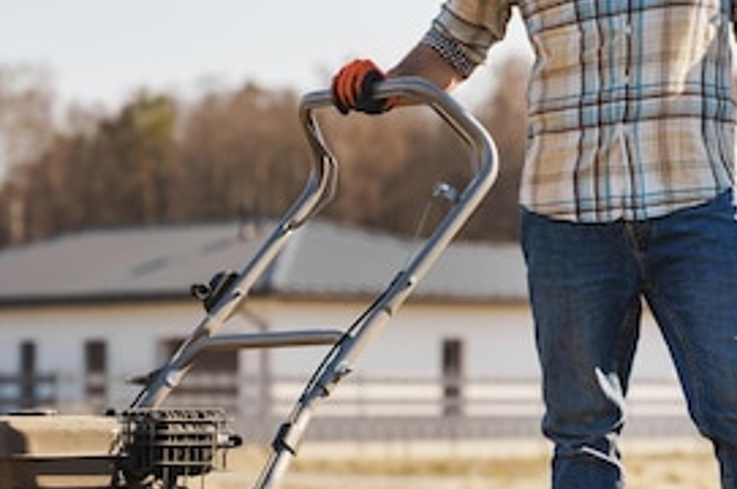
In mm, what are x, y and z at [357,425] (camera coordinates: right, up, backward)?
(-178, -2972, -37075)

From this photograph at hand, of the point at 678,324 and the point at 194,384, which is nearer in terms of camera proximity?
the point at 678,324

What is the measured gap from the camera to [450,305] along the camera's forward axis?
1696 inches

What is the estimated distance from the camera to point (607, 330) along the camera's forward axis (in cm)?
529

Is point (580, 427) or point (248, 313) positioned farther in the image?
point (248, 313)

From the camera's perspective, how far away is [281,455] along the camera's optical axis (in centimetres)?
512

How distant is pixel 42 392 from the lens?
119ft

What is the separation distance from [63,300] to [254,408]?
386 inches

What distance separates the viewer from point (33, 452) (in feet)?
15.7

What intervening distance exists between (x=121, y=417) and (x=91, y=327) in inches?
1557

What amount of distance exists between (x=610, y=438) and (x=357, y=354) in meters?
0.63

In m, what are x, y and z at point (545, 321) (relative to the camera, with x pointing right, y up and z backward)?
(0.42, -0.18, -5.34)

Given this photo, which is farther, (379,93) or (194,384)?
(194,384)

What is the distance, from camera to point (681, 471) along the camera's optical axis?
26.6 metres

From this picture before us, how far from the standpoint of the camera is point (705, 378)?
17.0ft

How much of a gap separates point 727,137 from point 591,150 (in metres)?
0.32

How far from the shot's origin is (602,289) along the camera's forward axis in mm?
5278

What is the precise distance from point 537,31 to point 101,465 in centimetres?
149

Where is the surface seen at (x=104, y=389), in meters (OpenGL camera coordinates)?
(-4.43, -2.44, -37.92)

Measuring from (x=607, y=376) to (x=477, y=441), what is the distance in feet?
108

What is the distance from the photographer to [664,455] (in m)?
34.4
